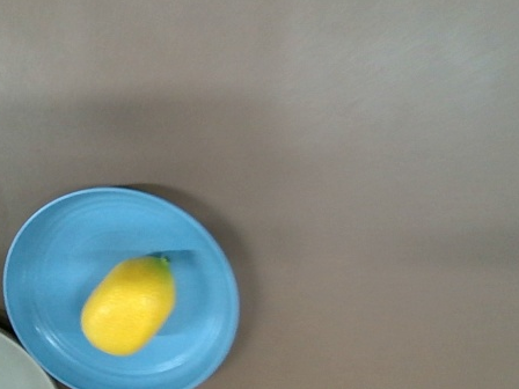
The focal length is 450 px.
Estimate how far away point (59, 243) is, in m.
0.38
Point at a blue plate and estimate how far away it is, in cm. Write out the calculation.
Location: (67, 247)
Edges: (5, 295), (236, 295)
Apparent size = 236 − 5 = 231 px
True size ≈ 19.6 cm
Depth = focal length × true size / apparent size = 450 × 19.6 / 231 = 38.2 cm
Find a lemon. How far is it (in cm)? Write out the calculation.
Location: (129, 306)
Edges: (94, 346), (168, 262)
Apparent size = √((168 − 94)² + (346 − 262)²) = 112 px
True size ≈ 8.5 cm
Depth = focal length × true size / apparent size = 450 × 8.5 / 112 = 34.2 cm
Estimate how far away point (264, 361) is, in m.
0.41
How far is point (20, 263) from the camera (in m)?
0.37
